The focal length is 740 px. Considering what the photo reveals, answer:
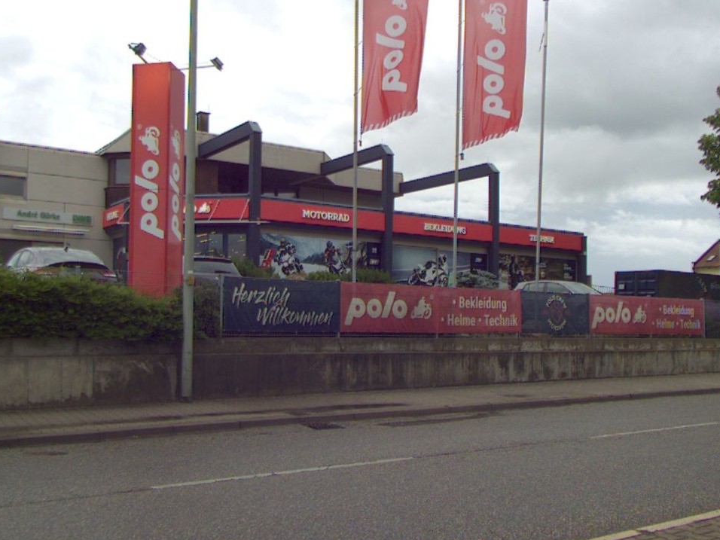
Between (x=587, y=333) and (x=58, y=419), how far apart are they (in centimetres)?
1288

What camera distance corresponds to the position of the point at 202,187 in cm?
3668

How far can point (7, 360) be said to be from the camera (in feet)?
35.0

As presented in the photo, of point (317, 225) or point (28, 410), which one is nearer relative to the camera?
point (28, 410)

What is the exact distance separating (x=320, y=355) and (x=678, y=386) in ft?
27.2

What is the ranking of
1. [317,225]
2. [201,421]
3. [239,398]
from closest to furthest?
1. [201,421]
2. [239,398]
3. [317,225]

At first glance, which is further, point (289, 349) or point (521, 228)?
point (521, 228)

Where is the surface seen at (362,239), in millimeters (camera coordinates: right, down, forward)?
(67, -1398, 35471)

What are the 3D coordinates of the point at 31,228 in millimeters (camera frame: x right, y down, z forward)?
(-15253, -1873, 33405)

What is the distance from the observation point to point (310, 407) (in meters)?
13.8

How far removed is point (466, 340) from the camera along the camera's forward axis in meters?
16.4

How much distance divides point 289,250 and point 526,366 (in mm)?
17477

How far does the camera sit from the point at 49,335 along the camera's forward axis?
11149 millimetres

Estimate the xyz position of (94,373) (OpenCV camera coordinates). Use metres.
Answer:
(-4.21, 1.57, 11.40)

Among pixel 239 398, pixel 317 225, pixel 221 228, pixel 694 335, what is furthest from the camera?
pixel 317 225

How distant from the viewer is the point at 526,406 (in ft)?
42.8

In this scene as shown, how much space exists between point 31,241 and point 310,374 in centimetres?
2454

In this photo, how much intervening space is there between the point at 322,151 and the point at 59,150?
1390 centimetres

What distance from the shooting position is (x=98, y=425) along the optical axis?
927 cm

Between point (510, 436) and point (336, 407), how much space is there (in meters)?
3.30

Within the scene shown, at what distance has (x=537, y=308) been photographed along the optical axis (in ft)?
58.4

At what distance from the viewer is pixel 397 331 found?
15.3 metres

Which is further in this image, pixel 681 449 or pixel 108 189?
pixel 108 189
